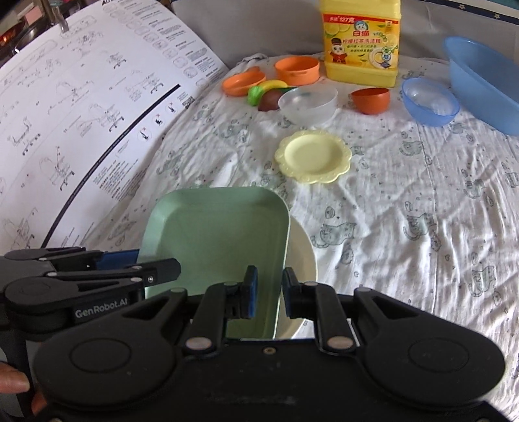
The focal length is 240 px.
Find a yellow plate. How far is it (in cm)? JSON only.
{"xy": [313, 156], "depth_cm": 30.9}
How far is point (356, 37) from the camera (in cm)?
32.6
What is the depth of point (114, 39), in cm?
39.5
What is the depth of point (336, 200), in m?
0.268
